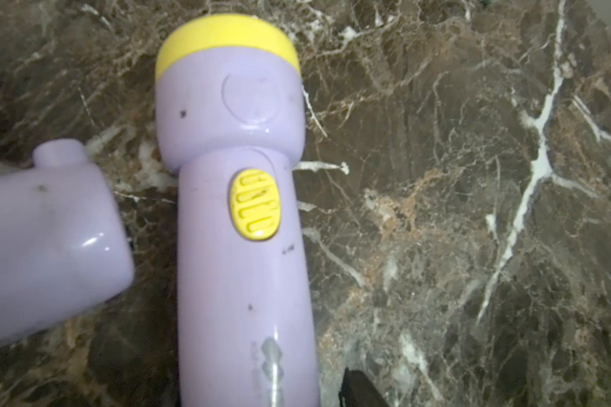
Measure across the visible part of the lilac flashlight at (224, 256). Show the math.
Actual size ~ 3.2 cm
Opposite edges: (178, 259), (303, 252)
Apparent size = sqrt((303 - 178)**2 + (259 - 252)**2) = 125 px
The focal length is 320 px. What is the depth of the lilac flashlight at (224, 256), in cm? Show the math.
Depth = focal length * actual size / apparent size = 320 * 3.2 / 125 = 8.2 cm
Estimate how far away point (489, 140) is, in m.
0.171
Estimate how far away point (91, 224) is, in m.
0.073
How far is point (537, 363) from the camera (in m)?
0.145
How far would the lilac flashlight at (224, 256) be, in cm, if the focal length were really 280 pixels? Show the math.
Depth = focal length * actual size / apparent size = 280 * 3.2 / 125 = 7.2 cm
